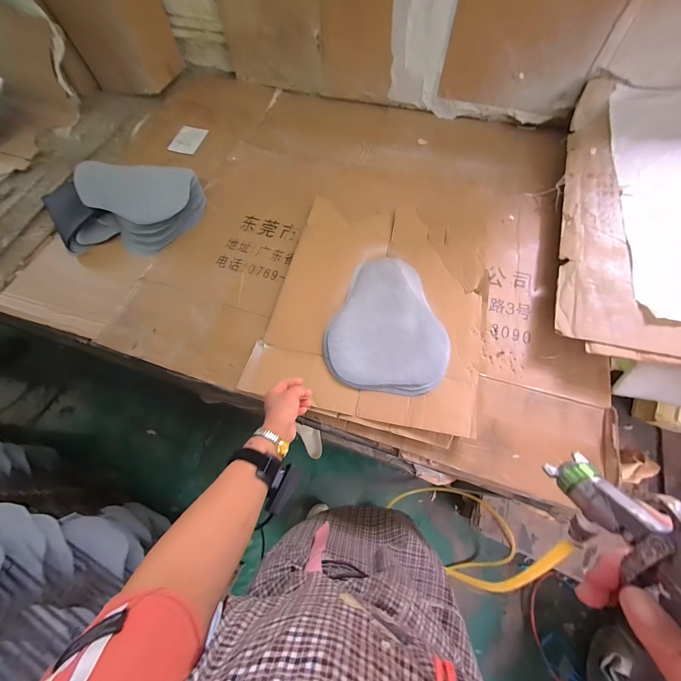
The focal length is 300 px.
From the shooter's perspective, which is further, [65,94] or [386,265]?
[65,94]

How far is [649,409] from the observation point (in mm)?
1176

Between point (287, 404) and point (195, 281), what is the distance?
0.51 metres

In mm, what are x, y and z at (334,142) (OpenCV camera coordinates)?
(-21, -692, 1034)

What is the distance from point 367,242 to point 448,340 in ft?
1.15

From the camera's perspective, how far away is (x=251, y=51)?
1.11 meters

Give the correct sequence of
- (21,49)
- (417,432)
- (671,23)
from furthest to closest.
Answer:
(21,49) > (671,23) > (417,432)

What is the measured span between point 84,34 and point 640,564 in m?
1.75

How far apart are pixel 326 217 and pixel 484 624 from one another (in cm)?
145.7

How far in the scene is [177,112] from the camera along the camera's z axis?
1103mm

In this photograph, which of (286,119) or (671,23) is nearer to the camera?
(671,23)

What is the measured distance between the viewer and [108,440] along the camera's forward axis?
1.29m

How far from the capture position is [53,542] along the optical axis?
26.17 inches

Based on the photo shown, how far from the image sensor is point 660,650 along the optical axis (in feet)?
0.53

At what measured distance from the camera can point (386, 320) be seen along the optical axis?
68.0 cm

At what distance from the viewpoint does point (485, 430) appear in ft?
1.96

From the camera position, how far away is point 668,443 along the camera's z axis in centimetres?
113.7

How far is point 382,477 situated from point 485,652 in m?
0.63

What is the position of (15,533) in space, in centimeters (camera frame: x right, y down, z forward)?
(-73.3, 43.5, 66.5)

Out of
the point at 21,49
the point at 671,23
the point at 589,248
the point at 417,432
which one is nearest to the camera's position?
the point at 417,432

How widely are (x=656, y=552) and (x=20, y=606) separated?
94.6 centimetres

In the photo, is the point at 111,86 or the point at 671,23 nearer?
the point at 671,23

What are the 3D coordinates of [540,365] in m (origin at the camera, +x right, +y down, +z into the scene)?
(0.435, 0.055, 0.644)
